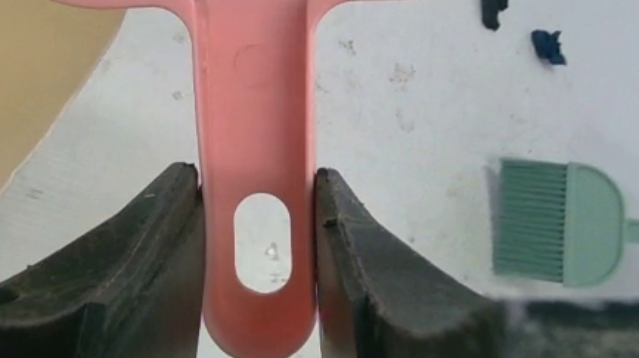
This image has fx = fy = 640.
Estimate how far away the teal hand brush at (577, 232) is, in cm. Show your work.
Physical span ~ 11.8 cm
Endpoints: (570, 286), (586, 165)
Span in the image = sqrt((586 - 570)**2 + (286 - 165)**2) = 122 px
Distance from the camera = focal length * physical span / span in the image = 640 * 11.8 / 122 = 61.9 cm
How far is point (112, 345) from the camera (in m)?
0.069
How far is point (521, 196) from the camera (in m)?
0.648
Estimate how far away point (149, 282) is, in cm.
8.6
